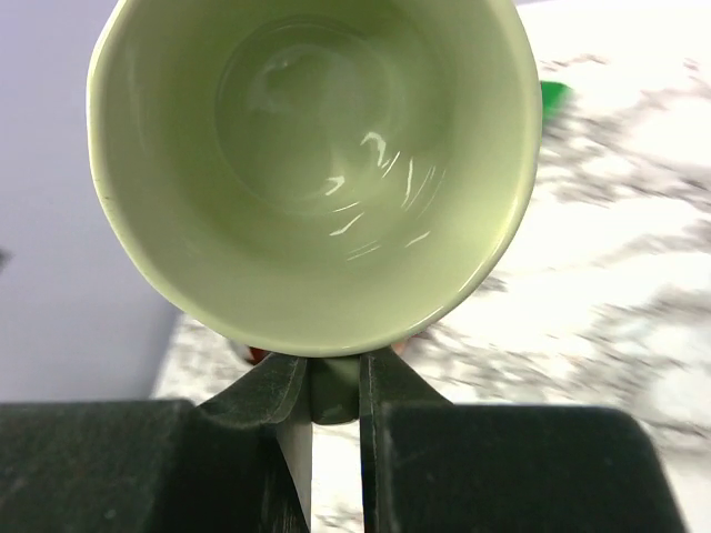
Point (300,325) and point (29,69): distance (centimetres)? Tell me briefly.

The actual distance between point (300,325) and point (29,69) is close to 69.6 centimeters.

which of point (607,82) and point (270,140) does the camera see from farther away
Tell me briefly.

Comparing point (607,82) with point (270,140), the object at greater depth is point (607,82).

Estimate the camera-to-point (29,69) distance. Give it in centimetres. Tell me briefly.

From where the picture was taken, point (29,69) is about 58.0 centimeters away.

